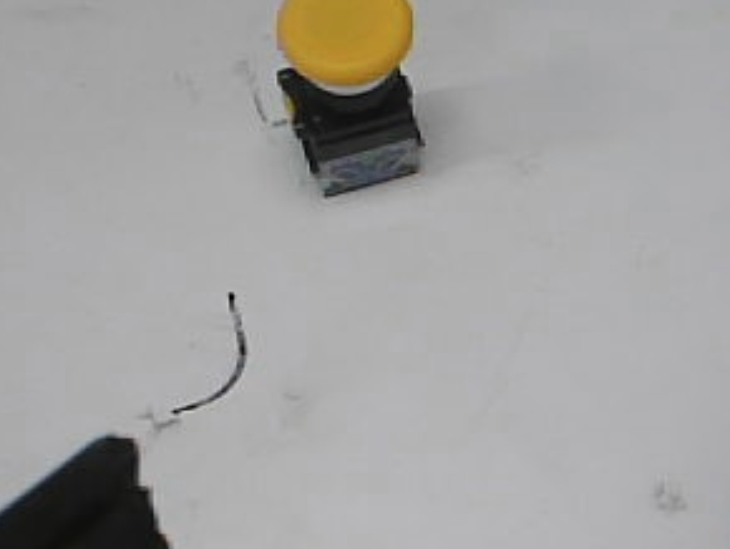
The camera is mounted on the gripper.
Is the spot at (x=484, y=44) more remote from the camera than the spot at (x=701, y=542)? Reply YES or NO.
YES.
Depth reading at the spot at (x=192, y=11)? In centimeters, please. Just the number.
43.1
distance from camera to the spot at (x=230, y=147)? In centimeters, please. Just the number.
41.0
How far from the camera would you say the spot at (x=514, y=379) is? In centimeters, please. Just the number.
37.5
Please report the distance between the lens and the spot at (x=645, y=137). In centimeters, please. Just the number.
40.5
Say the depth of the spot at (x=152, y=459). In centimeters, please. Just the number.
37.1
